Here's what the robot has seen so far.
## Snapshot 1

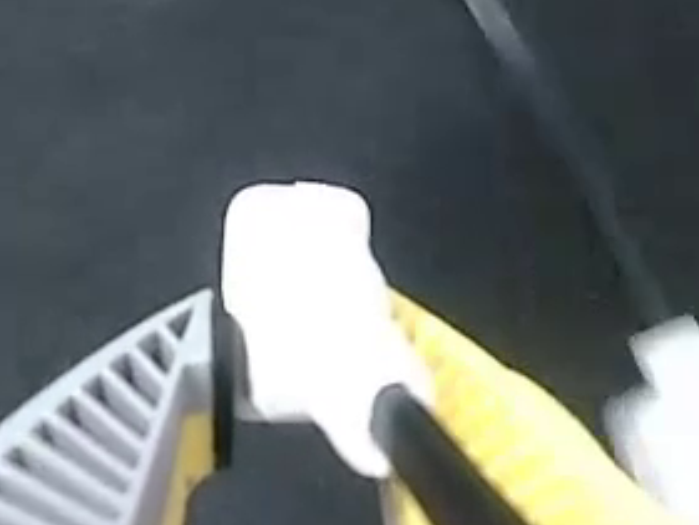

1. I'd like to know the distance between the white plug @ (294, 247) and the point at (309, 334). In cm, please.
Around 1.2 cm
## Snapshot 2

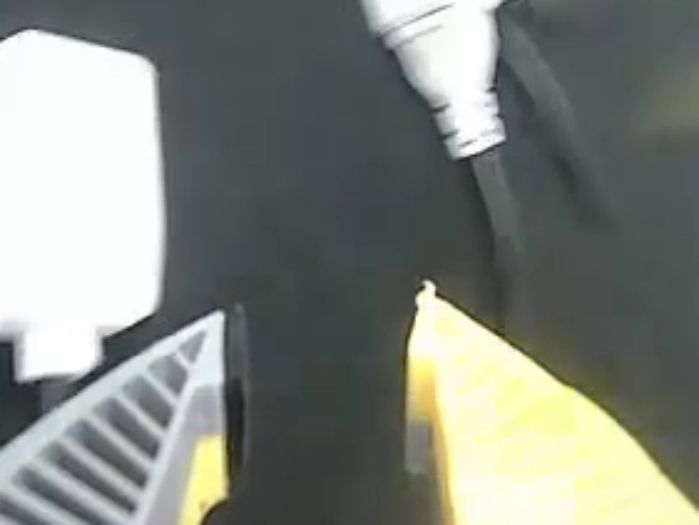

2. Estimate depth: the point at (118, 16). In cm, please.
Around 22.9 cm
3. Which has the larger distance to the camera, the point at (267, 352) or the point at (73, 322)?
The point at (267, 352)
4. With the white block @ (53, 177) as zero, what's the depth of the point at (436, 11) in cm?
Around 9.7 cm
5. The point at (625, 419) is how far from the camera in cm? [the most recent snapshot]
Around 31.3 cm
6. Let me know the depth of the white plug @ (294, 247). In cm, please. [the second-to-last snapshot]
Around 12.6 cm
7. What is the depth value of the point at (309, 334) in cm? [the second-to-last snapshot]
Around 11.9 cm
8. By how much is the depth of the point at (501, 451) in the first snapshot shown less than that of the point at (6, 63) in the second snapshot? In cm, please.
7.9 cm
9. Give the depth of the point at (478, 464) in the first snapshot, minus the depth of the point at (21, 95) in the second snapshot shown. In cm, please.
-7.8 cm
